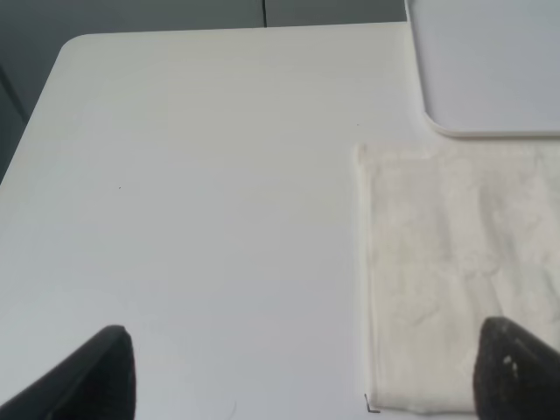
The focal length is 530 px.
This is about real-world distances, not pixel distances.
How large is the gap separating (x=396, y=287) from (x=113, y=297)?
224 mm

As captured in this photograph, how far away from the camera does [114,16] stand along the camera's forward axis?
2.380 ft

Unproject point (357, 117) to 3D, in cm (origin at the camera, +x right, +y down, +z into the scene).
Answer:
(8.0, -9.2, 54.7)

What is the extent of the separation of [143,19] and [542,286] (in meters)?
0.592

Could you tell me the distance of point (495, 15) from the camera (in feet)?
2.123

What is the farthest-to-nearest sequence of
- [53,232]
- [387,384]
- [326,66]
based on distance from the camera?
[326,66], [53,232], [387,384]

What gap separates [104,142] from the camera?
53.8cm

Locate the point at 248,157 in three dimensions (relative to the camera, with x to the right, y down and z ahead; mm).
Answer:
(-30, -49, 517)

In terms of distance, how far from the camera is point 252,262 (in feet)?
1.441

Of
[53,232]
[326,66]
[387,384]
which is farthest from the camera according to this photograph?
[326,66]

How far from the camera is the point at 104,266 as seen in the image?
44.3 cm

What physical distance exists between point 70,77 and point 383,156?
36.3 cm

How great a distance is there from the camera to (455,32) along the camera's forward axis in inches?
24.75

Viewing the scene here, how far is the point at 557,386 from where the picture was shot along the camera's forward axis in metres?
0.082

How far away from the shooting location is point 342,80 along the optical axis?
23.05 inches

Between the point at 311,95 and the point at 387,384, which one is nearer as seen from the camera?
the point at 387,384

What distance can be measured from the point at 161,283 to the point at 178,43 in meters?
0.335

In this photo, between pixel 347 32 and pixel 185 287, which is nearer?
pixel 185 287

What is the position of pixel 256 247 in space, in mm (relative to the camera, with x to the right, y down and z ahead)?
(-19, 34, 449)

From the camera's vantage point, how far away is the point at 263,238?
45.5 centimetres

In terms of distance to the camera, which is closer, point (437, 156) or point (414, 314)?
point (414, 314)

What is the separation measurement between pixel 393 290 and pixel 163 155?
0.256 meters

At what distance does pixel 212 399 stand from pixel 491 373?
0.299m
